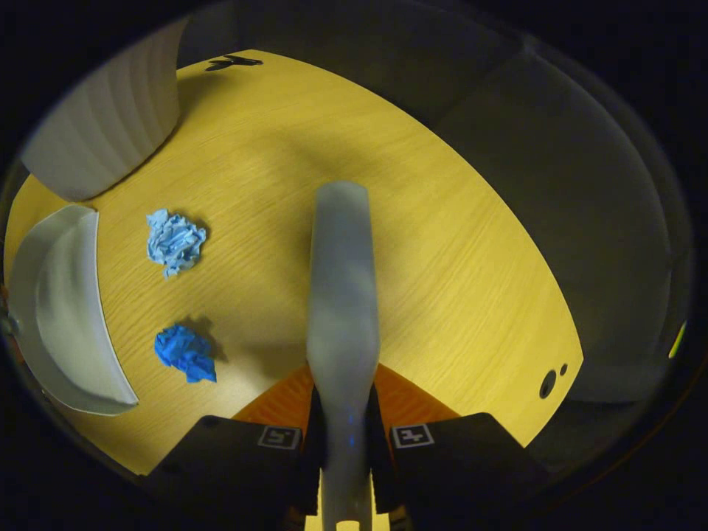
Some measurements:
Prompt: Give the depth of the point at <181, 183> relative to the camera. I need it in inches.
Response: It's 5.9 in away.

Prompt: Tell me how far it is between the point at <397, 358> and the point at <154, 185>. I need it in inches.
Response: The distance is about 10.5 in.

Prompt: Which object has the greater depth, the point at <229, 110> or the point at <168, 397>?
Response: The point at <229, 110> is more distant.

Prompt: Of the point at <380, 309> and the point at <296, 112>, which has the smaller depth?
Response: The point at <380, 309>, I think.

Prompt: what is distance of the point at <397, 358> to the camera
I need it in inches.
Response: About 6.3 in.

Prompt: In three-dimensional space, how far apart are the point at <229, 110> and the point at <168, 397>? I need it in inches.
Response: About 12.6 in apart.

